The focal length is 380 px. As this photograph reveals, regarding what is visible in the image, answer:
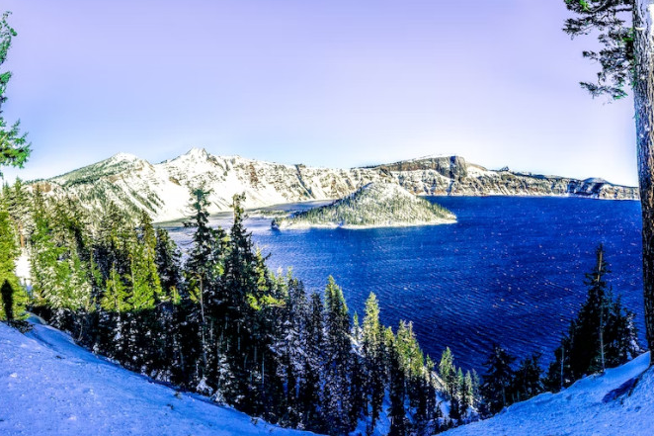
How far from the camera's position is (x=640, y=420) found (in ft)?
25.8

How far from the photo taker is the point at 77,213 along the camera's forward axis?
64.9m

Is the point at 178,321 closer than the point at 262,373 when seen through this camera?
No

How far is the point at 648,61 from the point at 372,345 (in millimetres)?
50593

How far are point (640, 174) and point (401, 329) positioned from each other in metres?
49.4

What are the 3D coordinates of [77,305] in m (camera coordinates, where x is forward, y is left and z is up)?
(39.90, 27.05, -9.38)

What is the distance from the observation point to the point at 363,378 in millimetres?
51435

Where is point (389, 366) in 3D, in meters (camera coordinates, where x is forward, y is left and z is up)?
(52.24, -8.46, -20.16)

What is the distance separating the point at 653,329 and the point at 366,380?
47063mm

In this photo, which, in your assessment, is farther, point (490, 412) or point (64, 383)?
point (490, 412)

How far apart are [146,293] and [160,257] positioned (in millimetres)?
8959

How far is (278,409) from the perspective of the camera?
3022cm

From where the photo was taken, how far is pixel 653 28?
30.1 feet

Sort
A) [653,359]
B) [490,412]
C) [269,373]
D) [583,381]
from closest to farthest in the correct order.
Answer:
[653,359]
[583,381]
[269,373]
[490,412]

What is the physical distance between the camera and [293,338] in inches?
1464

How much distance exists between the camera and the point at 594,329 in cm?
2705

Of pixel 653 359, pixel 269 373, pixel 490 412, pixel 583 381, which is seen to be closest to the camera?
pixel 653 359

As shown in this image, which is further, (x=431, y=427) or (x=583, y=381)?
(x=431, y=427)

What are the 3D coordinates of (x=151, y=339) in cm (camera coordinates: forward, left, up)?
(3584, 1692, -1166)

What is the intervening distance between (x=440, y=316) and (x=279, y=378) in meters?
54.4

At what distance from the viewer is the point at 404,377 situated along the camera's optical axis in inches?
2100

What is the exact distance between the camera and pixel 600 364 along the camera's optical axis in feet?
83.0

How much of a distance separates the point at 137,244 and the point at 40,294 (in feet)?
36.1
